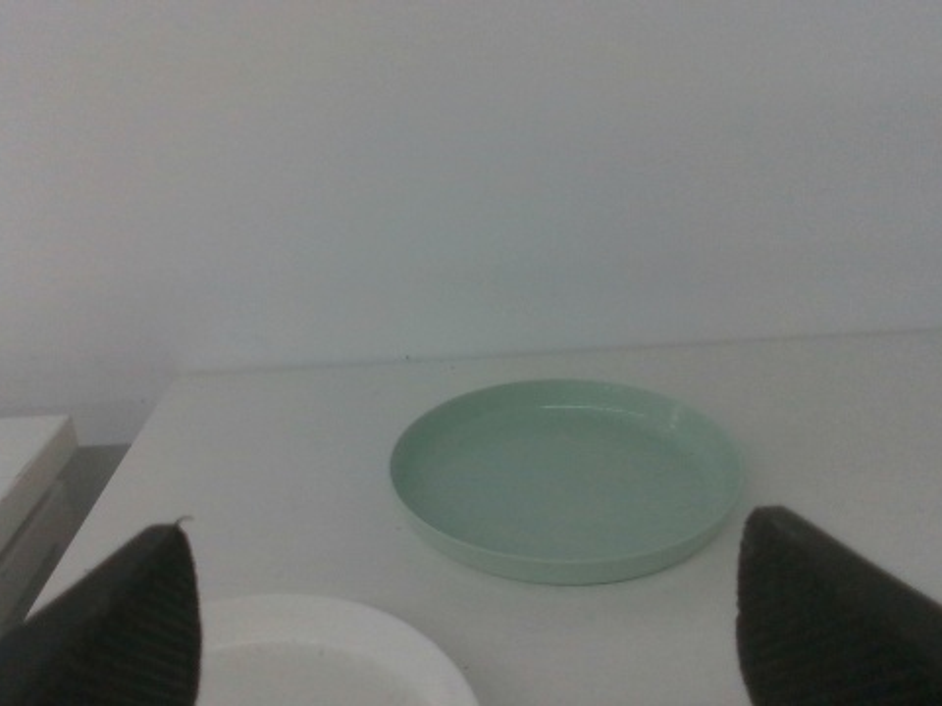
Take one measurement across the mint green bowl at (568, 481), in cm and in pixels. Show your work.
Physical size ≈ 18.3 cm
Edges: (393, 482), (740, 482)
Size in pixels = 740 - 393 = 347 px
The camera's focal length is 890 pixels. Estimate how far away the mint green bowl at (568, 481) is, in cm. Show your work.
Distance = focal length × physical size / size in pixels = 890 × 18.3 / 347 = 46.9 cm
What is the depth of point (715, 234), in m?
0.620
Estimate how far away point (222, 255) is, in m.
0.628
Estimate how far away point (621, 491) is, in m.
0.474
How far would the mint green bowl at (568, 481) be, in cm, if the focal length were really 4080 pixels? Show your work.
Distance = focal length × physical size / size in pixels = 4080 × 18.3 / 347 = 215.2 cm
